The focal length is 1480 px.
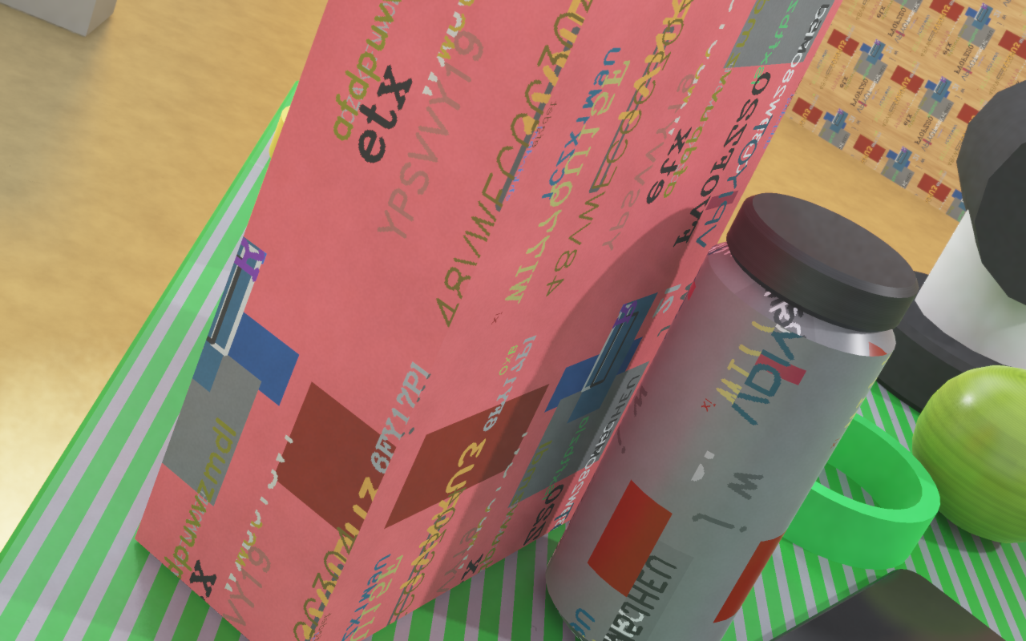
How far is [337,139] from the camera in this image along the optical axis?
359 millimetres

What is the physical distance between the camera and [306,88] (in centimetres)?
36.2

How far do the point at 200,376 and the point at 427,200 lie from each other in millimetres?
91

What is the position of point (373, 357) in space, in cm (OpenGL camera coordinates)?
(-3.4, -0.9, -36.5)

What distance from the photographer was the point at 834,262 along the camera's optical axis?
40.6 centimetres

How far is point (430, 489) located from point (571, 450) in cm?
9.0

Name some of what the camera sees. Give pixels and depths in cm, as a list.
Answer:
- jar [730, 424]: 42.0 cm

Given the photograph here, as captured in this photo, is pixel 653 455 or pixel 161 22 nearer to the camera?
pixel 653 455

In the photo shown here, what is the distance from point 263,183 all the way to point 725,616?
19.8 centimetres

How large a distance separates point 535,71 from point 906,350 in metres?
0.460

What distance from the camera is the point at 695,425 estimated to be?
0.425 metres

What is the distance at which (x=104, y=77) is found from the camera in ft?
7.775

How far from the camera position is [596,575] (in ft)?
1.485

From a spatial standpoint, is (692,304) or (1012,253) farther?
(1012,253)

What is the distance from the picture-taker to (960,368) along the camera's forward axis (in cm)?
72.6

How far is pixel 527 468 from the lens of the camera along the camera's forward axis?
1.493ft

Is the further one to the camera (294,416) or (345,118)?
(294,416)

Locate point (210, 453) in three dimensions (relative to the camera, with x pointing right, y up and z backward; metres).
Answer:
(-0.082, -0.036, -0.401)
